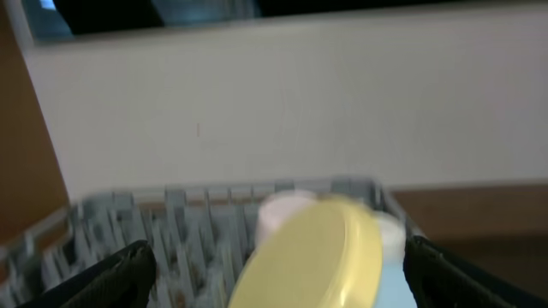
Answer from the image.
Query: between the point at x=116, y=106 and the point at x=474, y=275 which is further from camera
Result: The point at x=116, y=106, by depth.
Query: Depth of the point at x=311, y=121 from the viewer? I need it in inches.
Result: 23.7 inches or so.
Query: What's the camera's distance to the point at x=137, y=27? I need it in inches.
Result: The point at x=137, y=27 sits about 22.2 inches away.
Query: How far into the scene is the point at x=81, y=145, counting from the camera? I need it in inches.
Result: The camera is 24.9 inches from the point at x=81, y=145.
